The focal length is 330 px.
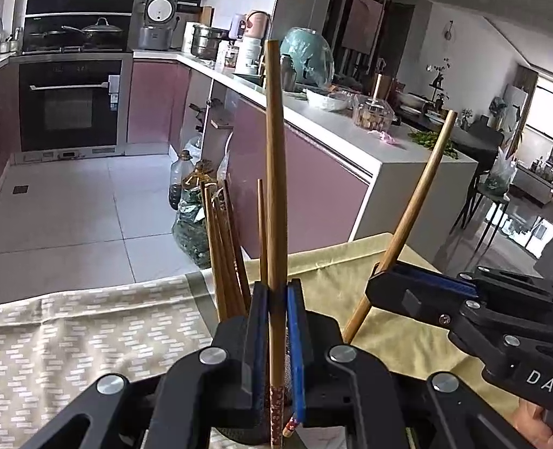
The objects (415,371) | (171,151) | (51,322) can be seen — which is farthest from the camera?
(171,151)

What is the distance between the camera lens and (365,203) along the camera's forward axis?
845 millimetres

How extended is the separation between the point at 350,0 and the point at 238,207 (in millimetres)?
3005

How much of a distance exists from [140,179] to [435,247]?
71.25 inches

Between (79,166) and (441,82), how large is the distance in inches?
189.14

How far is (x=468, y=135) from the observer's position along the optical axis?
2.177m

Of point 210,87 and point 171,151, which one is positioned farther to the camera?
point 171,151

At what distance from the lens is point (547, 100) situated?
15.242ft

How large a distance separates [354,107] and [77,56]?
1.844 m

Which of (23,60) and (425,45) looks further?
(425,45)

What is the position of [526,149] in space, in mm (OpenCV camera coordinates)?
(4856, -1366, 5008)

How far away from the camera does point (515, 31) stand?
360.6 cm

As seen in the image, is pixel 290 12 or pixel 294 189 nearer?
pixel 294 189

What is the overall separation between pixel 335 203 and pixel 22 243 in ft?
4.876

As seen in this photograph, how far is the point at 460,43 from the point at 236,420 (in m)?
5.717

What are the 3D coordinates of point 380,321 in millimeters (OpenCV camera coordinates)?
(144, 136, 436)

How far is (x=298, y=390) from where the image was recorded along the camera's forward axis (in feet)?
0.242

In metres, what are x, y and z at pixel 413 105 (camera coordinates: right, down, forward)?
(1.084, -0.926, 2.343)

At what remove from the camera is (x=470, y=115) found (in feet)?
16.428

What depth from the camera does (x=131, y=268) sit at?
1.417 metres

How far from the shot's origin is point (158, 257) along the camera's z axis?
1521 millimetres

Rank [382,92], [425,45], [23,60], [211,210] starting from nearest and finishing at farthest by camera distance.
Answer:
1. [211,210]
2. [382,92]
3. [23,60]
4. [425,45]

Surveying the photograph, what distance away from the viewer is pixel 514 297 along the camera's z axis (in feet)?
0.461
